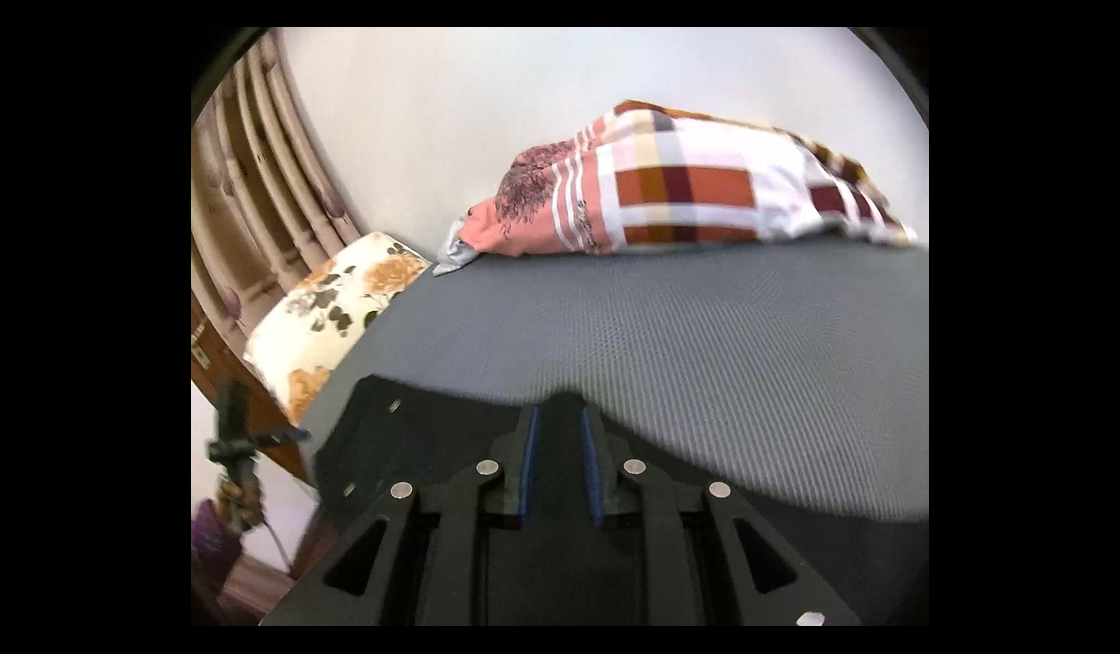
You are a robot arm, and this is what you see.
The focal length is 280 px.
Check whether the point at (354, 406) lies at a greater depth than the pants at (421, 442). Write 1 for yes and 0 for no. 1
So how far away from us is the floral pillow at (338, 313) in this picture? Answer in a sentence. In this image, the depth of the floral pillow at (338, 313) is roughly 58.2 cm.
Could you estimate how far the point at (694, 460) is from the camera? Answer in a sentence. The depth at the point at (694, 460) is 16.1 cm.
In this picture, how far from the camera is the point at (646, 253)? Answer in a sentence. The depth of the point at (646, 253) is 34.8 cm.
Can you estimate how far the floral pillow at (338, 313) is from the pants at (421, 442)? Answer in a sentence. The real-world distance between the pants at (421, 442) and the floral pillow at (338, 313) is approximately 59.0 cm.
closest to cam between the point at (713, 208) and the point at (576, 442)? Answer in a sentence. Of the point at (713, 208) and the point at (576, 442), the one in front from the camera's view is the point at (576, 442).
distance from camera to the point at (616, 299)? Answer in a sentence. Along the camera's viewing axis, the point at (616, 299) is 31.5 cm out.
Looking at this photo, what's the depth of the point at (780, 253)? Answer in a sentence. The point at (780, 253) lies at roughly 25.7 cm from the camera.
